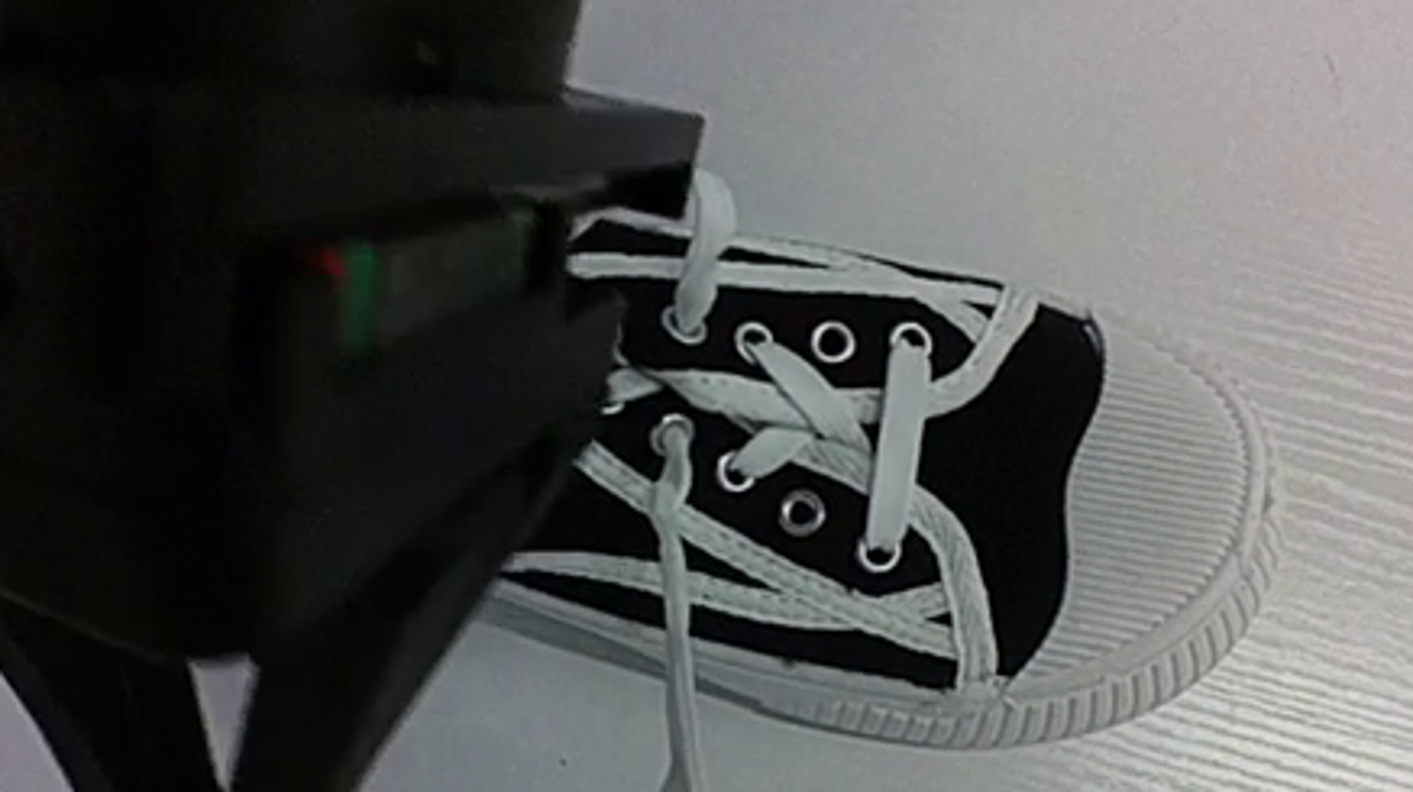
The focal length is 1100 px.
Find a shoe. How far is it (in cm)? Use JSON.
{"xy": [974, 525], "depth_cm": 20.0}
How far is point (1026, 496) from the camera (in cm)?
20.2
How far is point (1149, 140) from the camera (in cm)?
26.0
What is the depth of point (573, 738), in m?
0.245
